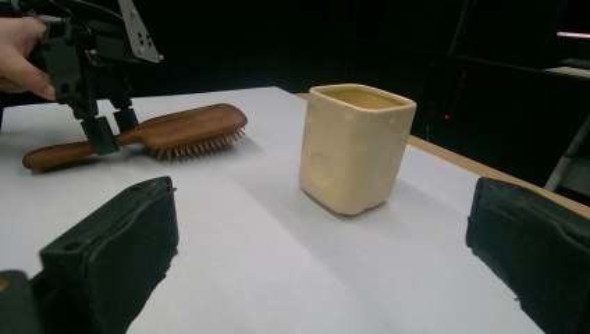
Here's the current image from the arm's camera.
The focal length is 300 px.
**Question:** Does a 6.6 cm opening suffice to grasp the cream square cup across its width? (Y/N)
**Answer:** N.

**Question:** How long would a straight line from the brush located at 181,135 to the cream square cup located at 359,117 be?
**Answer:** My estimate is 21.3 cm.

